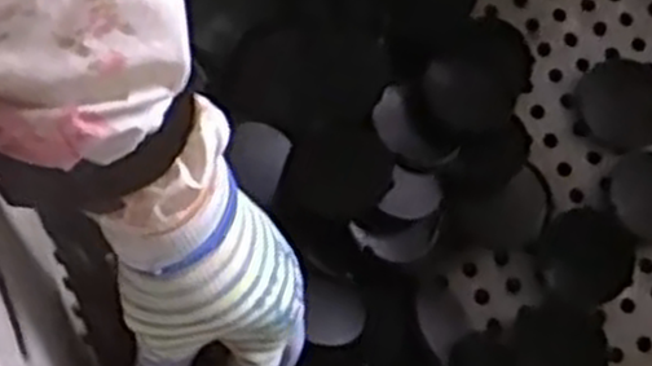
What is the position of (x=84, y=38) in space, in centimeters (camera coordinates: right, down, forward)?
(-8.0, -4.8, 33.3)

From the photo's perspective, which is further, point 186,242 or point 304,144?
point 304,144

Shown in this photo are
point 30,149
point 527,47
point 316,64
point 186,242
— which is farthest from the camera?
point 527,47

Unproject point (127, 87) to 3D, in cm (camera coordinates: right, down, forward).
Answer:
(-7.0, -3.4, 35.5)

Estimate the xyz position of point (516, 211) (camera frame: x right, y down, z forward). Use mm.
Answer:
(119, 18, 635)

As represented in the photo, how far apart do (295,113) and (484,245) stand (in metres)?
0.145

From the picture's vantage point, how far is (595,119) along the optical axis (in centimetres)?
67.8

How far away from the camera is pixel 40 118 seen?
0.350 m

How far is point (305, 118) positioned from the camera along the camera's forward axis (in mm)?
646

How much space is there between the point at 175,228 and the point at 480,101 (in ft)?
0.960

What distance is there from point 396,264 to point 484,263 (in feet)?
0.240

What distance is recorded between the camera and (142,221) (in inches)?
15.80

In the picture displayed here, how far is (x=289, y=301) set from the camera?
46.9cm

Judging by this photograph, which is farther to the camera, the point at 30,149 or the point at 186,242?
the point at 186,242

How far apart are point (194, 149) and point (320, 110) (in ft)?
0.820

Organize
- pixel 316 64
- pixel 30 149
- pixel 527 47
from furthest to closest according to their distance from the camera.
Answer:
1. pixel 527 47
2. pixel 316 64
3. pixel 30 149

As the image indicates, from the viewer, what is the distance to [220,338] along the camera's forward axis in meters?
0.464

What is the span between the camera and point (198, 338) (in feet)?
1.499

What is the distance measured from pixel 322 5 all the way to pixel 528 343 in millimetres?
246

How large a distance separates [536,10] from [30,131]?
0.439 metres

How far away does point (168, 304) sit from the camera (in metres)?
0.442

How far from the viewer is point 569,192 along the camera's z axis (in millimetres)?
666

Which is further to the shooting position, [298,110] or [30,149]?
[298,110]
